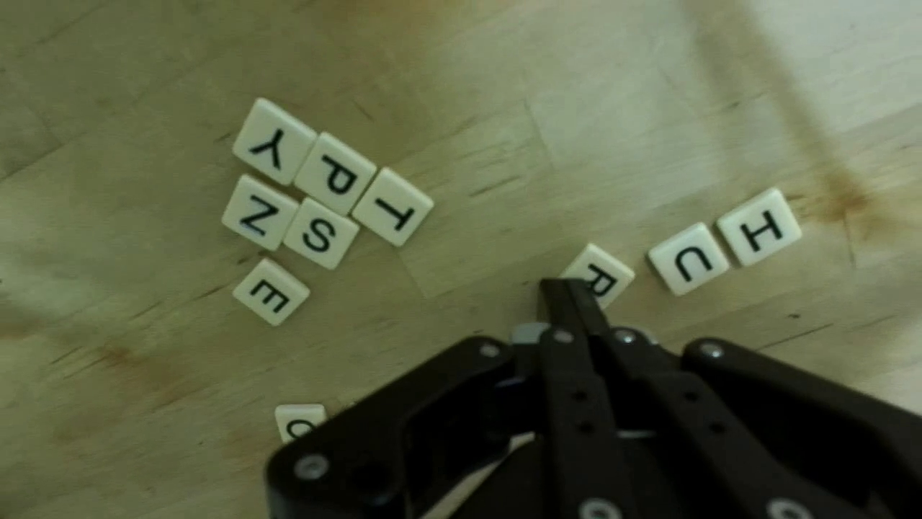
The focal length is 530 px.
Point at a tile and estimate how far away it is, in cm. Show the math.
Pixel: (689, 260)
Endpoints: (660, 275), (717, 243)
Size in the image = √((717 − 660)² + (275 − 243)²) = 65 px
True size ≈ 1.9 cm
Depth = focal length × true size / size in the image = 530 × 1.9 / 65 = 15.5 cm
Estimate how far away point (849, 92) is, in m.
0.143
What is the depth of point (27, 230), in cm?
17.3
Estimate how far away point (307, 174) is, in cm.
15.5
